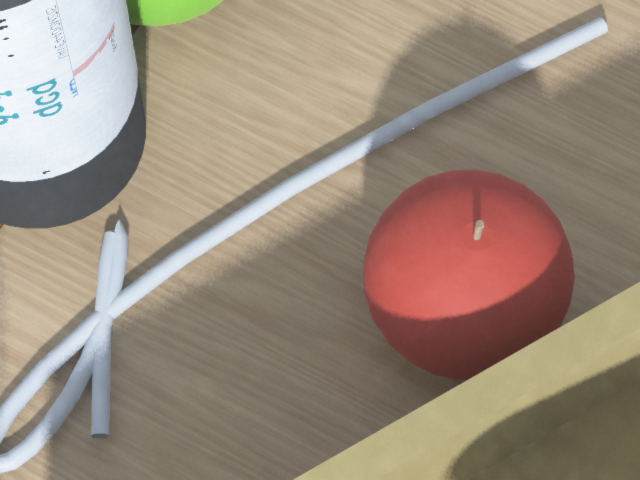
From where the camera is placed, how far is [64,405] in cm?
61.7

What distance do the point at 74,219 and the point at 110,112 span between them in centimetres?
6.1

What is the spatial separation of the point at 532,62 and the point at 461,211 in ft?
0.355

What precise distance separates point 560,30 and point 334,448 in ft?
0.597

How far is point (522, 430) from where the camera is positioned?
591 mm

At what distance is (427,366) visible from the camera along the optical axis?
598 mm

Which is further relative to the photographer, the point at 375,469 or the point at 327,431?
the point at 327,431

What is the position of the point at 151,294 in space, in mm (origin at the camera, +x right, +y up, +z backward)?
(-59, -19, -639)

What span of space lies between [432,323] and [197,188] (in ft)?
0.386

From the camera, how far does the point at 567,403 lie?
594 mm

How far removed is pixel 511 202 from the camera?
588 millimetres

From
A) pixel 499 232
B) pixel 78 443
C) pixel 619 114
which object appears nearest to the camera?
pixel 499 232

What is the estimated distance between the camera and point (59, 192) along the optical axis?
0.624 m

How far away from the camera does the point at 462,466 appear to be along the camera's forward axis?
0.588m

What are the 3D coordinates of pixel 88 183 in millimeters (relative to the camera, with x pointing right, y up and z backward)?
(-79, 19, -629)

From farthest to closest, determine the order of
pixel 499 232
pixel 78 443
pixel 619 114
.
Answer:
pixel 619 114, pixel 78 443, pixel 499 232

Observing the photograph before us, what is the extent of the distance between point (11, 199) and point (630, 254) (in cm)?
21.6

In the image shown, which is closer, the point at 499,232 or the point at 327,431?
the point at 499,232

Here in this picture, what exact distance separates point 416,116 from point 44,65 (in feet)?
0.538

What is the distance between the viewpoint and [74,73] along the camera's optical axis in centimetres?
56.1

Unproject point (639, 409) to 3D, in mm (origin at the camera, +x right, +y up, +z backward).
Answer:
(108, -57, -622)

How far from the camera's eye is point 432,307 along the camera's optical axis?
0.579 meters

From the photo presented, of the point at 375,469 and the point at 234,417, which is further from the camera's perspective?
the point at 234,417
